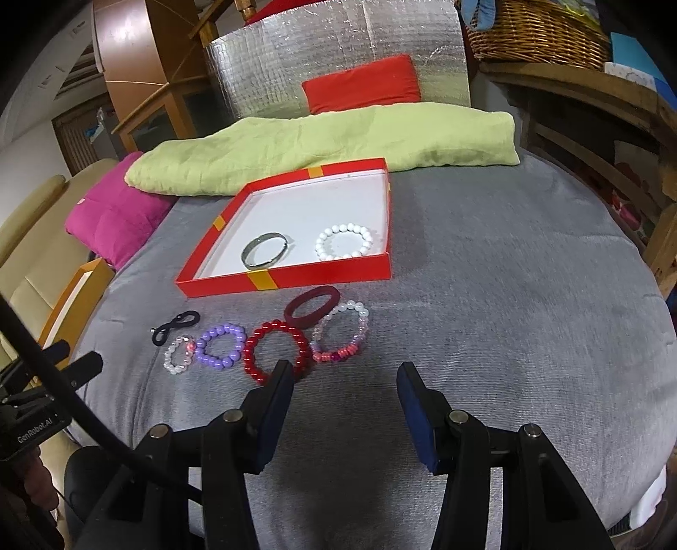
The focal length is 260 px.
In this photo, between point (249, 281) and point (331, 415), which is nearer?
point (331, 415)

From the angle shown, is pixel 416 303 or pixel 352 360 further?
pixel 416 303

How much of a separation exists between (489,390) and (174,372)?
28.5cm

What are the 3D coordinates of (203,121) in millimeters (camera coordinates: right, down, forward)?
(-587, -745, 788)

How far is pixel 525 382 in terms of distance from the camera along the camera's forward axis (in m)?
0.147

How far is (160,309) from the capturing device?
300 mm

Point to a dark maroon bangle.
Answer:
(312, 312)

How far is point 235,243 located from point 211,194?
0.774 ft

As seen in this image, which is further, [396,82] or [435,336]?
[396,82]

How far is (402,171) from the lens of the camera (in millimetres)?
410

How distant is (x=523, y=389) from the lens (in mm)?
145

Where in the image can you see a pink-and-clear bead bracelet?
(342, 333)

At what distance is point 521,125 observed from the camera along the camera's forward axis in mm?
683

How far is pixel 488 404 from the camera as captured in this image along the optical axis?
14.7 cm

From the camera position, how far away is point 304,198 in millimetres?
390

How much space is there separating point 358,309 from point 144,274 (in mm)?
425

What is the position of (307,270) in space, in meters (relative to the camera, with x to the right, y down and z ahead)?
(-0.034, -0.026, 0.241)

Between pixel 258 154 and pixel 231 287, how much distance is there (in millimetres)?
318

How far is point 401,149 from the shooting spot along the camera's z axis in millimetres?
393
